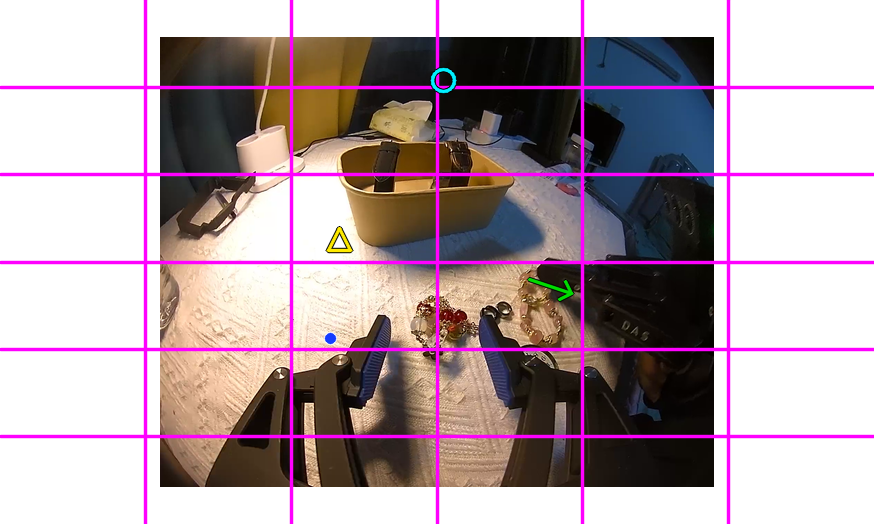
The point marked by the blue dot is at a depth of 11.8 cm.
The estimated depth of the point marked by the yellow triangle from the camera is 17.6 cm.
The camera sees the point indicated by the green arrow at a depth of 17.7 cm.
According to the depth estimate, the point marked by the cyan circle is 52.6 cm from the camera.
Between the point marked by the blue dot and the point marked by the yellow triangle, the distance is 9.2 cm.
